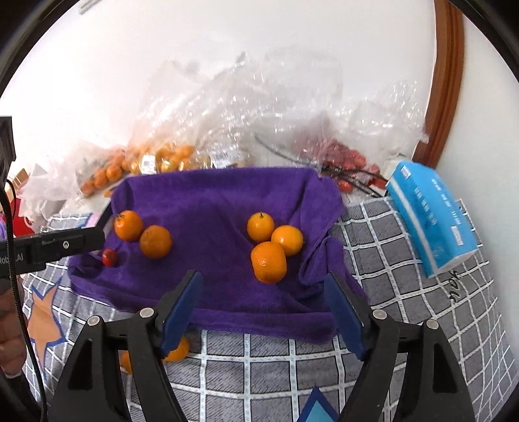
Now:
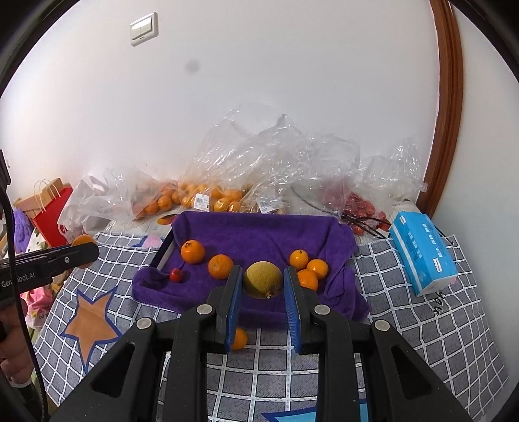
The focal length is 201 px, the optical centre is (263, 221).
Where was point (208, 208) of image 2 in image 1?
[155, 171]
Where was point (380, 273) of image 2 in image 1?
[378, 244]
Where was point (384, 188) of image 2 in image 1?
[377, 136]
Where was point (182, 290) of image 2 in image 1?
[116, 276]
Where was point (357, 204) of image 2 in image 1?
[343, 153]
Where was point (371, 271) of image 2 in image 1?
[367, 242]
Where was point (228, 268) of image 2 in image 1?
[162, 243]
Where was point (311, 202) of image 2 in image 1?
[280, 151]
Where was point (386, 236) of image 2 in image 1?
[382, 194]
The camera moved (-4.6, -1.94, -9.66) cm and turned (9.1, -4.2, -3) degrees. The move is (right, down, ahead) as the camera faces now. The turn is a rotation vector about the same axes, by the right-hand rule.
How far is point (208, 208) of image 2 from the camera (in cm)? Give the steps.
Same point in image 1: (155, 171)
Lens distortion: too large to triangulate
Depth by eye ≈ 44.7 cm
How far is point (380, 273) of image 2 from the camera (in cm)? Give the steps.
Same point in image 1: (378, 244)
Lens distortion: too large to triangulate
Depth by eye ≈ 29.8 cm
